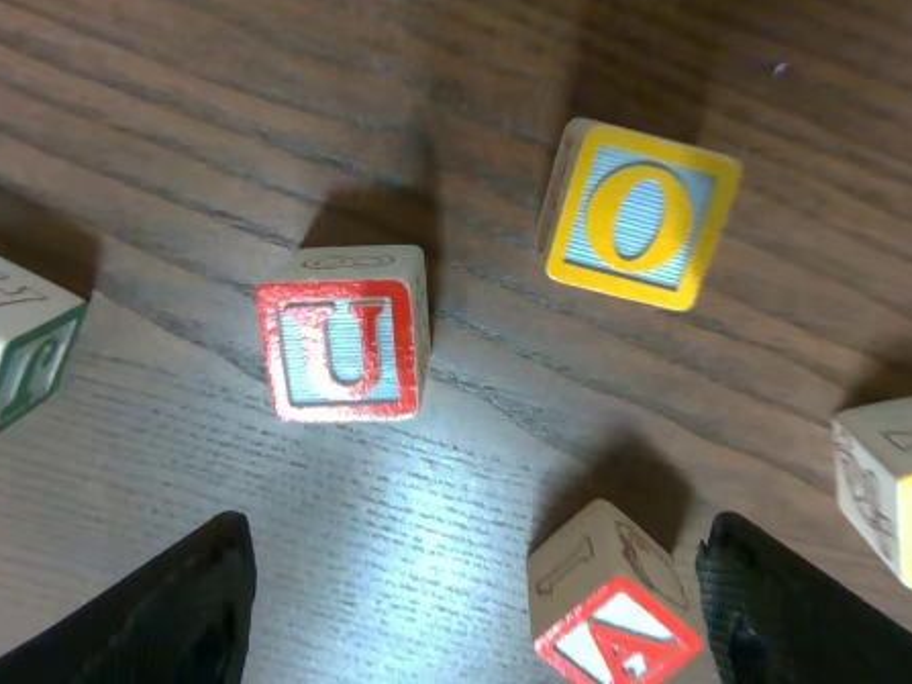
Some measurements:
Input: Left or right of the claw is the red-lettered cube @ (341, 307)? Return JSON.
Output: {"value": "left"}
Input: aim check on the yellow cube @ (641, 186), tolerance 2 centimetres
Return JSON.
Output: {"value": false}
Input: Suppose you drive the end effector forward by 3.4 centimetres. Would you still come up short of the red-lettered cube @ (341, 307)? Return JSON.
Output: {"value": true}
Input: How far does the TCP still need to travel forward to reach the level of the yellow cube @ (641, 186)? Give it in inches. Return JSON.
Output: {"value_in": 1.9}
